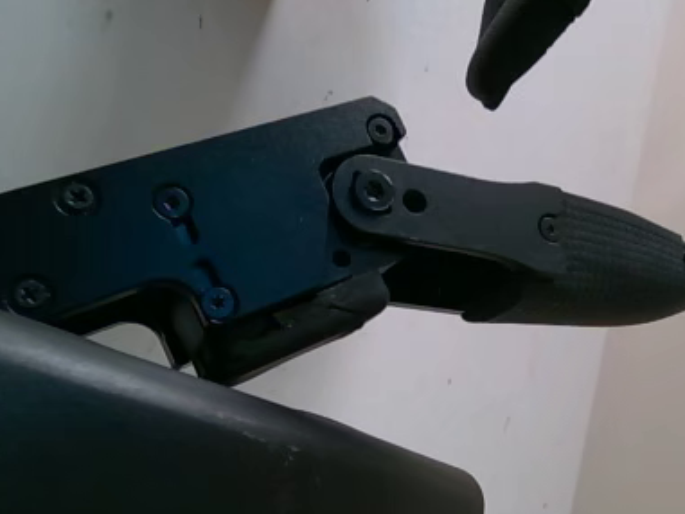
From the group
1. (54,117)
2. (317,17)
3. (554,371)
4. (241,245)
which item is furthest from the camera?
(554,371)

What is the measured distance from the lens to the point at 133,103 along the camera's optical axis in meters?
0.21

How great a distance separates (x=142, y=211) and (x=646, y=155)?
0.61m

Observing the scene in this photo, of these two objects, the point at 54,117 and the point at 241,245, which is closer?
the point at 241,245

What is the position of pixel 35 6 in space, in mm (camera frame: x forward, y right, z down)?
(190, -76, -62)

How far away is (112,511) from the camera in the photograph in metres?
0.06

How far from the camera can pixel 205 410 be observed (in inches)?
2.53

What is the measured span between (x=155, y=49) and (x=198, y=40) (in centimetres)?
1.7

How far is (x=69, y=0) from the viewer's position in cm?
19.7

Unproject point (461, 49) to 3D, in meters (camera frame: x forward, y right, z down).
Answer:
(0.371, 0.062, -0.108)

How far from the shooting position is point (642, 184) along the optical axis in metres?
0.61

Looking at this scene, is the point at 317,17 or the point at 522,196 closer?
the point at 522,196

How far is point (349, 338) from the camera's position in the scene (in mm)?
312

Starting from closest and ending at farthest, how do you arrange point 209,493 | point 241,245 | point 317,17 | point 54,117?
point 209,493 < point 241,245 < point 54,117 < point 317,17

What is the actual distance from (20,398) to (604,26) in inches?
22.10

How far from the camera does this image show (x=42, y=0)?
0.628 feet

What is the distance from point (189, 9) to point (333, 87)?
7.4 cm

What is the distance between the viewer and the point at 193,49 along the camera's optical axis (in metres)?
0.23

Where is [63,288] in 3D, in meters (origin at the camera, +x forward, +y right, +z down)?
(0.077, -0.029, 0.003)

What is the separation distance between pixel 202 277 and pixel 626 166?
0.59 m

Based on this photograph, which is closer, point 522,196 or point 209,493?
point 209,493

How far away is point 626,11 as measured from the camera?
57.5cm
